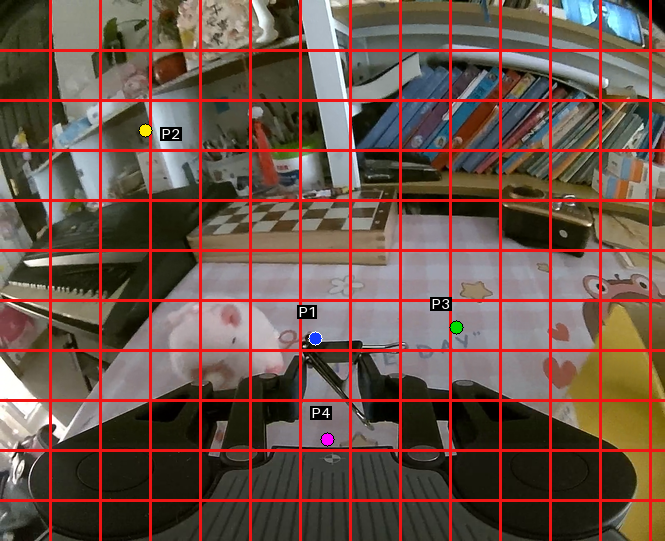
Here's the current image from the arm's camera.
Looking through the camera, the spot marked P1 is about 28.5 centimetres away.
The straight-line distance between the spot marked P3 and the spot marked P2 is 104.3 centimetres.
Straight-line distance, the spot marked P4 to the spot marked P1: 10.3 centimetres.
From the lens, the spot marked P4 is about 20.2 centimetres away.
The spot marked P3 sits 26.8 centimetres from the camera.
